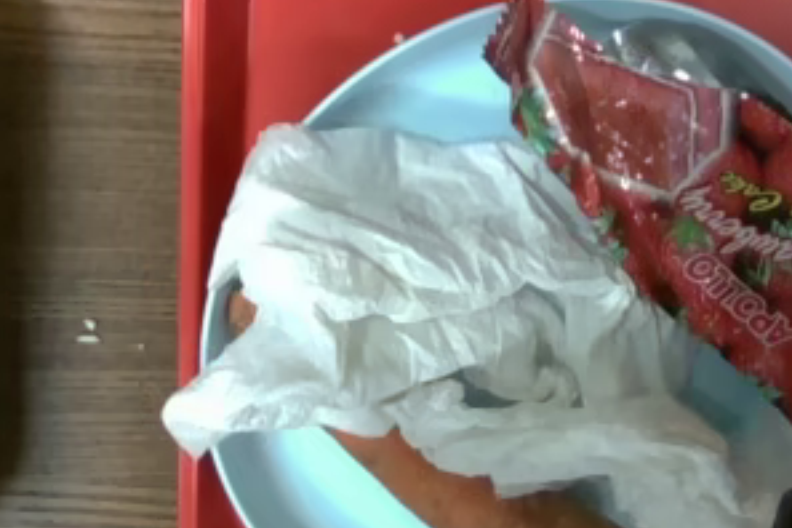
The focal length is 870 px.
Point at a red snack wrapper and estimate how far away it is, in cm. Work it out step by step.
Pixel: (758, 244)
Edges: (618, 257), (753, 99)
Size in pixels = √((753 - 618)² + (257 - 99)²) = 208 px
Real size ≈ 5.0 cm
Distance from the camera = focal length · real size / size in pixels = 870 · 5.0 / 208 = 20.9 cm
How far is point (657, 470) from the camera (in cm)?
19.7
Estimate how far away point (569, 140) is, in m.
0.196
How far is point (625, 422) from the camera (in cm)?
19.8
